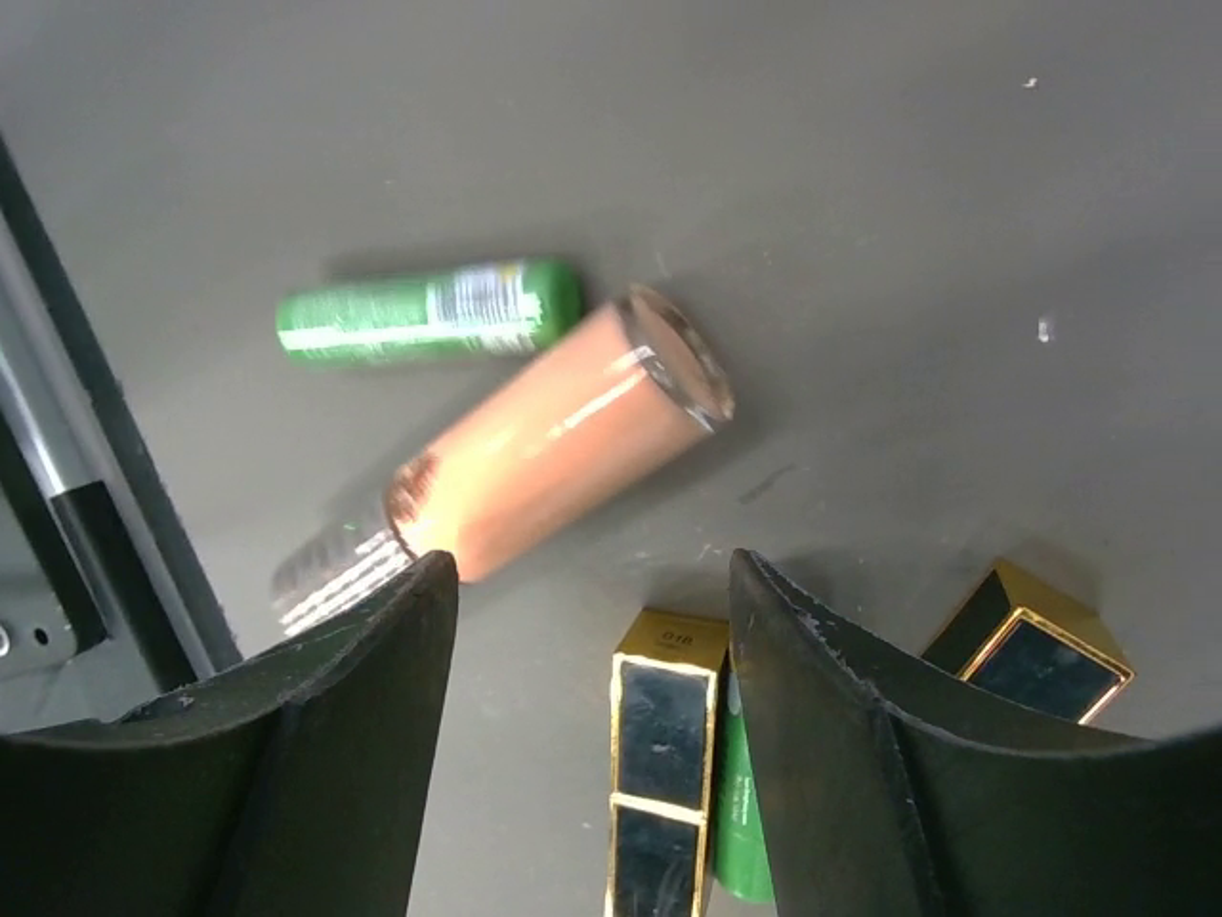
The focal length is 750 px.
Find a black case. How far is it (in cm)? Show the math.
Pixel: (667, 736)
Endpoints: (612, 759), (713, 769)
Size in the image = sqrt((713 - 612)^2 + (769 - 759)^2) = 101 px
Real size ≈ 2.2 cm
Depth = focal length * real size / size in the image = 750 * 2.2 / 101 = 16.3 cm
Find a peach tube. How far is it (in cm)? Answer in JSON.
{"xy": [554, 449], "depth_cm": 14.5}
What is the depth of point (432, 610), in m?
0.125
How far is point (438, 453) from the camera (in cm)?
15.9
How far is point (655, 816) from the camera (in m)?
0.166
